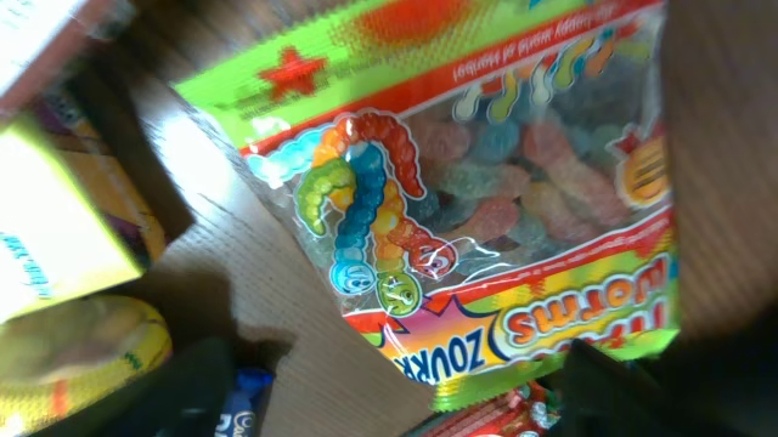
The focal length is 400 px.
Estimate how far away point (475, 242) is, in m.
0.133
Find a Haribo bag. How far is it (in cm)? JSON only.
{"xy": [441, 123], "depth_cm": 11.8}
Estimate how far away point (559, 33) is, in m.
0.114
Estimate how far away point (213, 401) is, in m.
0.089
